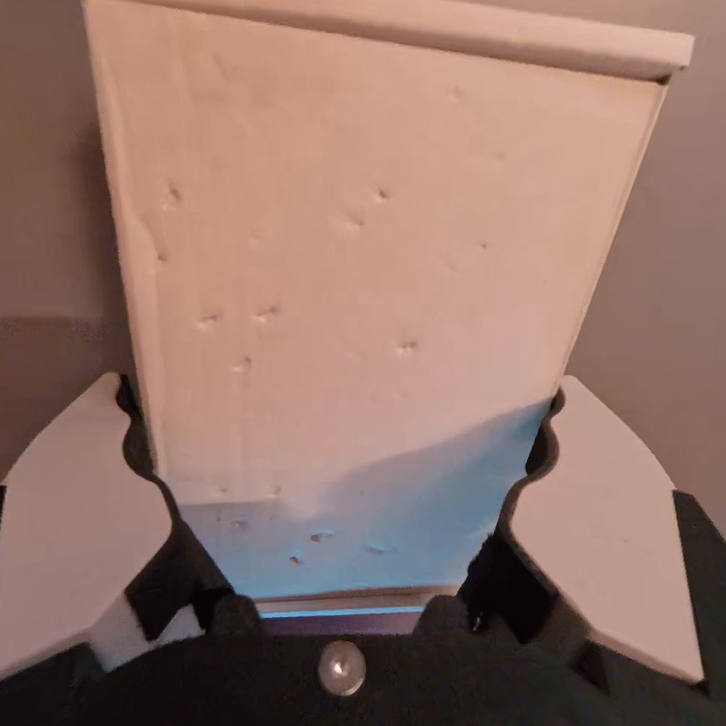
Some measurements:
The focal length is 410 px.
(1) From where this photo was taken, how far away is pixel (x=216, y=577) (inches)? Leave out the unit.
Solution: 4.6
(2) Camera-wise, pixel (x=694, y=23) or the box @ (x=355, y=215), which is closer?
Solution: box @ (x=355, y=215)
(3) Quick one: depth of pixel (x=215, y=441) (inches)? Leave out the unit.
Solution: 3.9
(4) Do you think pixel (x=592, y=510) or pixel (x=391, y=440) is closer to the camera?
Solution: pixel (x=592, y=510)
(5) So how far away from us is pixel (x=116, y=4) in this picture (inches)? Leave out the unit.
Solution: 2.5
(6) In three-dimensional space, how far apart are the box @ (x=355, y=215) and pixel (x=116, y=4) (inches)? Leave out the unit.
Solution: 1.9
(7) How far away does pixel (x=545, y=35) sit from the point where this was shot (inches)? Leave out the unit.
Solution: 3.0
